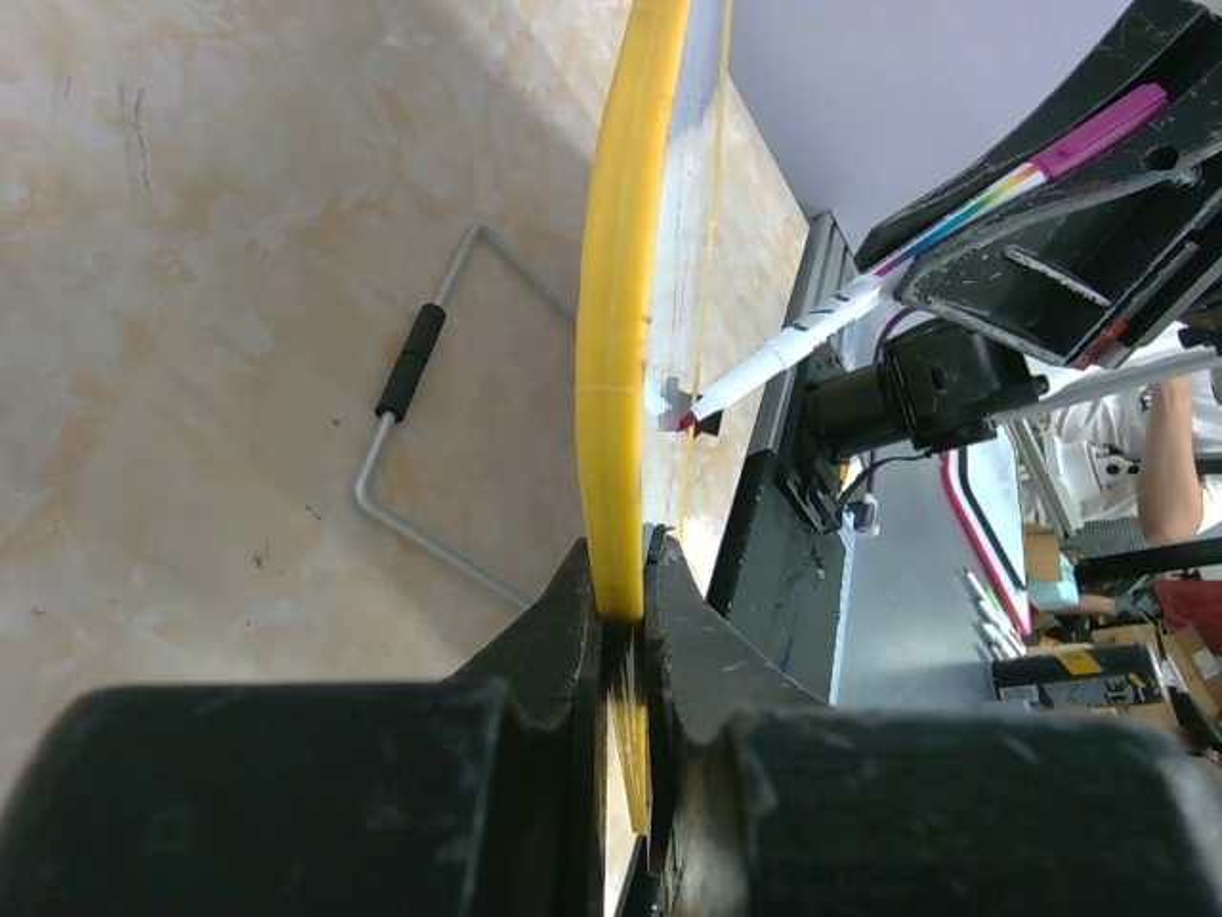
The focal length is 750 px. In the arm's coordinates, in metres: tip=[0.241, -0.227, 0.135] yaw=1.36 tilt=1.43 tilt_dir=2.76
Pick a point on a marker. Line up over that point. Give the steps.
Marker: pixel (1131, 113)
Where the gripper would land: (314, 647)
Gap right in the picture ≈ 0.094 m
Gap up in the picture ≈ 0.131 m
Picture right, in the arm's axes = (cos(yaw), sin(yaw)) = (cos(1.36), sin(1.36)) = (0.209, 0.978)
Picture up, in the arm's axes = (-sin(yaw), cos(yaw)) = (-0.978, 0.209)
Move = gap right × picture right + gap up × picture up = 0.094 × (0.209, 0.978) + 0.131 × (-0.978, 0.209) = (-0.108, 0.119) m
New position = tip + move = (0.241, -0.227) + (-0.108, 0.119) = (0.133, -0.108) m
Distance to move = √((-0.108)² + 0.119²) = 0.161 m
Lined up already (within 0.02 m)? 0.161 ≥ 0.02, so no
